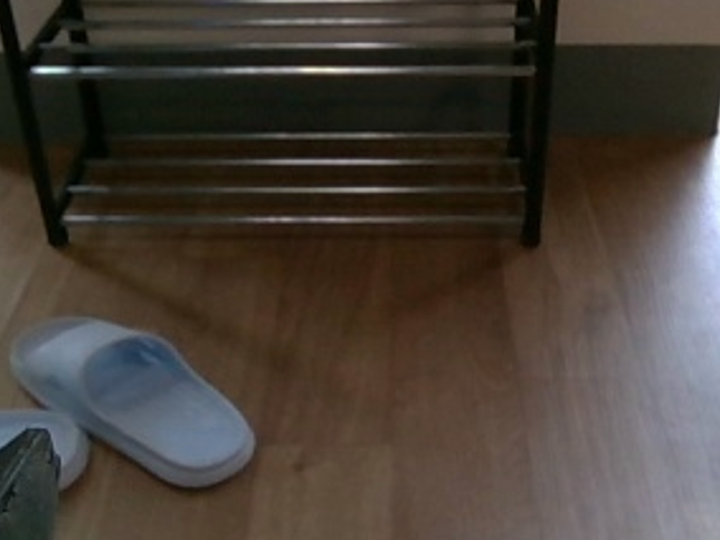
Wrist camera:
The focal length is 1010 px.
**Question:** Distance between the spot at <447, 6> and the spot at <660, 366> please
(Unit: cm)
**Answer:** 50.2 cm

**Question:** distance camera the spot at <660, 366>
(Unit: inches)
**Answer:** 34.3 in

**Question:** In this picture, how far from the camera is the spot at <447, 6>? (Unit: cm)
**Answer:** 114.8 cm

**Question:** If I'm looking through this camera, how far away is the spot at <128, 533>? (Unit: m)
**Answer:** 0.742 m

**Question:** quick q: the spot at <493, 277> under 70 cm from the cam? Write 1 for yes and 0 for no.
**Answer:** 0

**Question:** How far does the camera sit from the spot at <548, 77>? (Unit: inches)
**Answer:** 39.0 in

